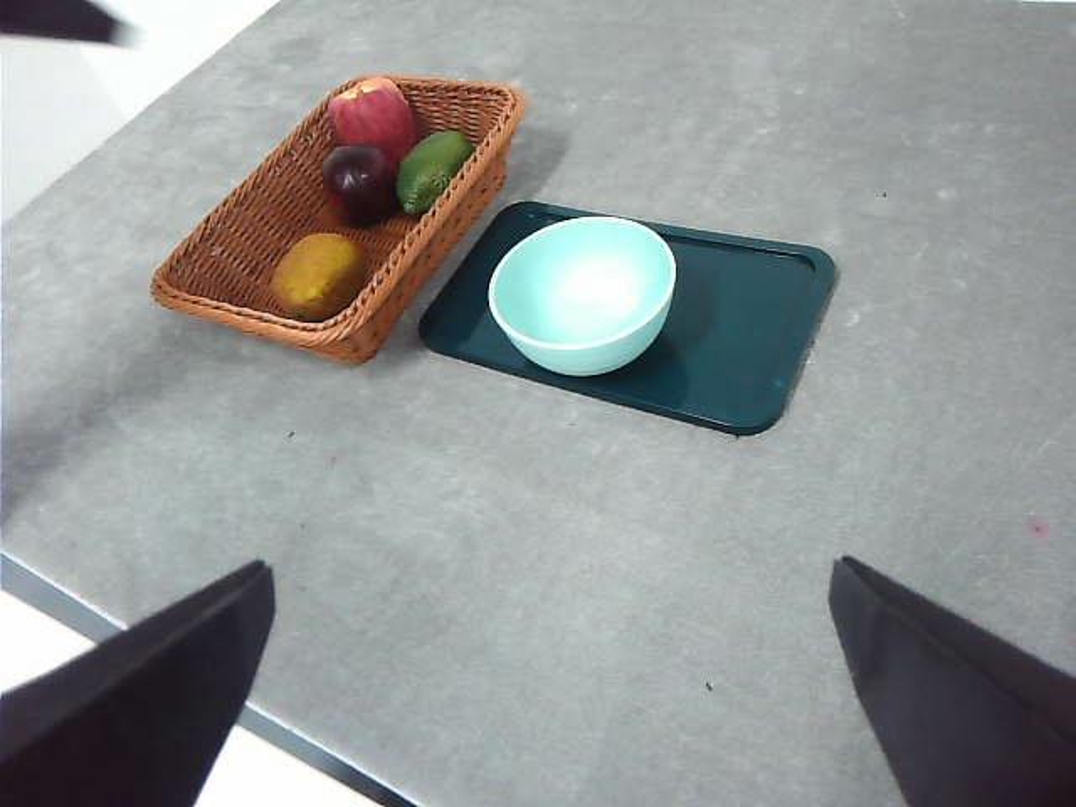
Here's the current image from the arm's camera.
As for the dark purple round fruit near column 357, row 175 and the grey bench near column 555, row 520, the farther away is the dark purple round fruit.
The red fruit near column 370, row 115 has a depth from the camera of 62.4cm.
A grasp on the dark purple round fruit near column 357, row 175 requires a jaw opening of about 5.0cm.
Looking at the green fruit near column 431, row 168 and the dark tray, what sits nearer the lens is the dark tray.
